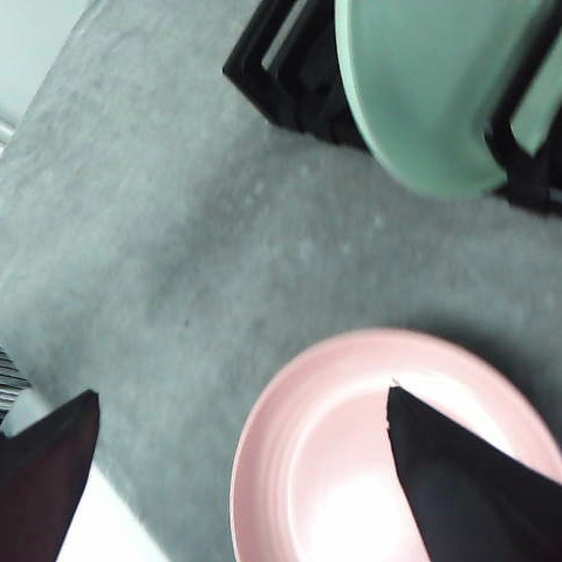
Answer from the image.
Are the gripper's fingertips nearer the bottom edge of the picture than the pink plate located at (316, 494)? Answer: no
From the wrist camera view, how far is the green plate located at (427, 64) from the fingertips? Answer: 24.1 cm
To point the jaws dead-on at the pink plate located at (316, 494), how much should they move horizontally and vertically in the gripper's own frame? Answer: 4.9 cm right, 18.6 cm down
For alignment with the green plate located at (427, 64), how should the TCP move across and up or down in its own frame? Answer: 10.0 cm right, 7.6 cm up
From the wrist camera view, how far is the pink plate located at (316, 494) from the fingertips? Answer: 25.6 cm
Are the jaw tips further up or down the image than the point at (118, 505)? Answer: up
